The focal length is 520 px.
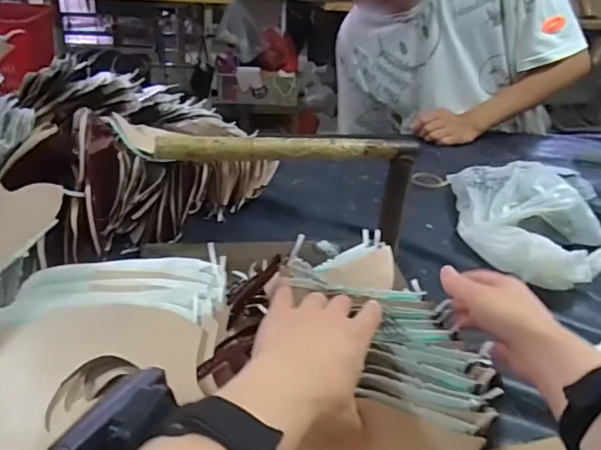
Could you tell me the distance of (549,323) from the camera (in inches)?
14.37

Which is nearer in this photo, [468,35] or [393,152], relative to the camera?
[393,152]

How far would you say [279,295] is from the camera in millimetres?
423

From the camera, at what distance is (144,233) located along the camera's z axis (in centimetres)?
61.7

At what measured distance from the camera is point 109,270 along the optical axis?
44.6 cm

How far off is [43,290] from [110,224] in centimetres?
15.8

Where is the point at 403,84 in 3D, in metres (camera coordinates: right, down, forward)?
(0.218, -0.299, 1.109)

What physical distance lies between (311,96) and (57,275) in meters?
2.503

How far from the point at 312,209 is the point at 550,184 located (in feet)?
1.061

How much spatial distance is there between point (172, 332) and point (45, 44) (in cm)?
225.7

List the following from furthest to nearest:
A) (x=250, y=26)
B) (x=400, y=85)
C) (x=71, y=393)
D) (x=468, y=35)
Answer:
(x=250, y=26)
(x=400, y=85)
(x=468, y=35)
(x=71, y=393)

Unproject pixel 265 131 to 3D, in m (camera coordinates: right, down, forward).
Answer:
(-0.182, -0.488, 2.703)

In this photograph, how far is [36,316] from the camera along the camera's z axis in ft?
1.319

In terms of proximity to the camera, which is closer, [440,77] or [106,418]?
[106,418]

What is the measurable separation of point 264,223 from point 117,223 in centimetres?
18.8

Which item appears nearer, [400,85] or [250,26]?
[400,85]

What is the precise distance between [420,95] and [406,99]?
1.27 inches

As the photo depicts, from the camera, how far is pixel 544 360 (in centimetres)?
35.6

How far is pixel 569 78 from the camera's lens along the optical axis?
1.007 metres

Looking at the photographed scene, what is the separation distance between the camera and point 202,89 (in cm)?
252.3

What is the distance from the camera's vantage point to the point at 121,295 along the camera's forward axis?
1.351ft

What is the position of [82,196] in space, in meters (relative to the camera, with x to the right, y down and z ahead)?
(-0.230, -0.030, 0.542)

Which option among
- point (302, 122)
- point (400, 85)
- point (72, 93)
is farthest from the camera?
point (302, 122)
